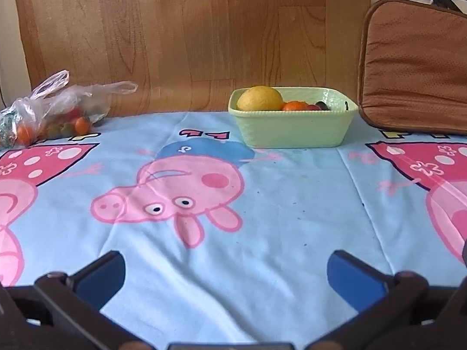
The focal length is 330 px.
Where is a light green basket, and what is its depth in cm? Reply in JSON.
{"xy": [294, 133], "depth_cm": 34.5}
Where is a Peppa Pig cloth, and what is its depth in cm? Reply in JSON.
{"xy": [266, 206], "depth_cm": 26.4}
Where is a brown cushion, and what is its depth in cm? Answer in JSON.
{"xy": [435, 68], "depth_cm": 45.6}
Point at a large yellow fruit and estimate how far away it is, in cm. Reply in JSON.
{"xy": [259, 99], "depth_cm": 36.3}
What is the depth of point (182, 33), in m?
0.483
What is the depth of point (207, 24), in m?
0.472
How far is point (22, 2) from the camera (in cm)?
47.0
